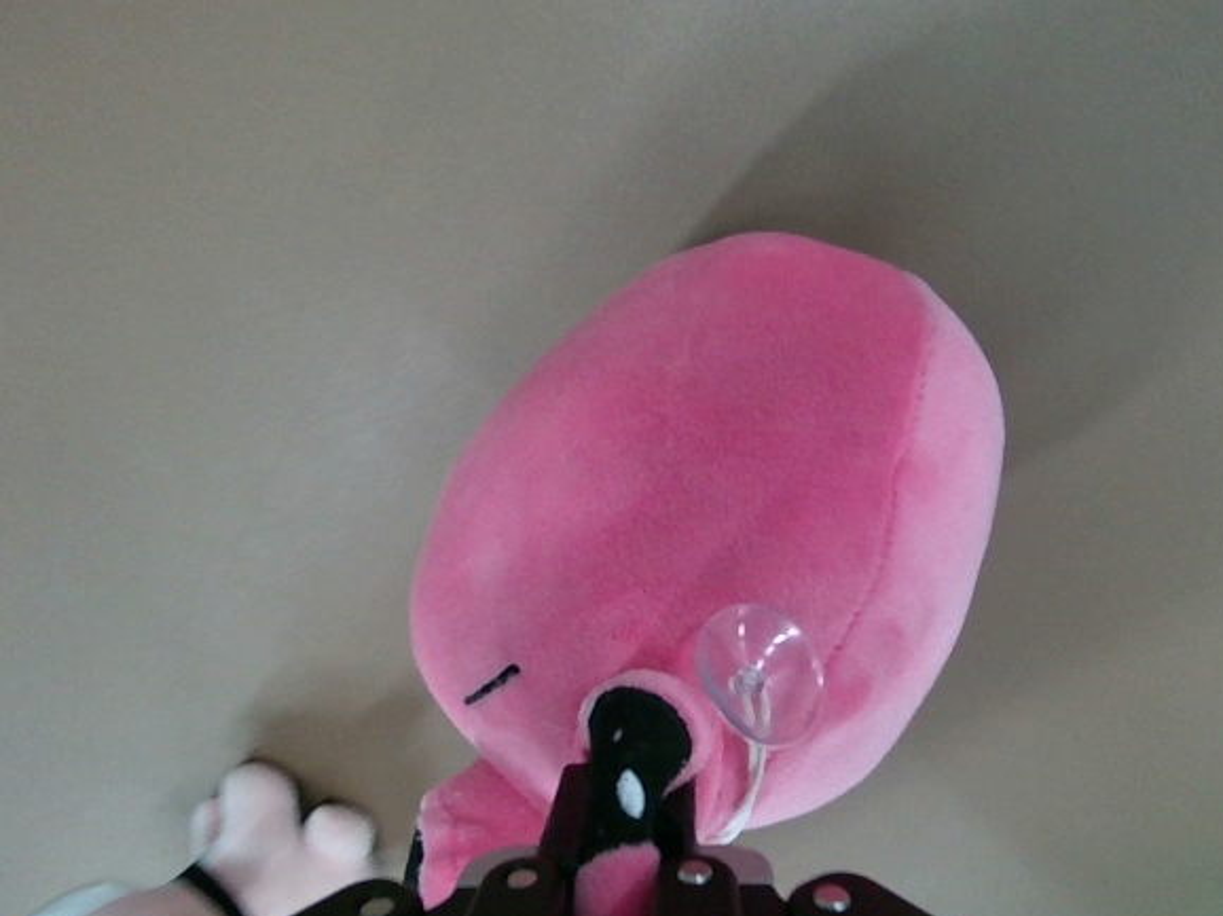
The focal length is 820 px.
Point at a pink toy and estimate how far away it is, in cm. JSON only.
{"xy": [769, 428], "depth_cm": 16.9}
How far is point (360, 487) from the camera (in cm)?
37.5
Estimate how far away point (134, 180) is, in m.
0.32
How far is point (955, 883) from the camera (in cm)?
45.3
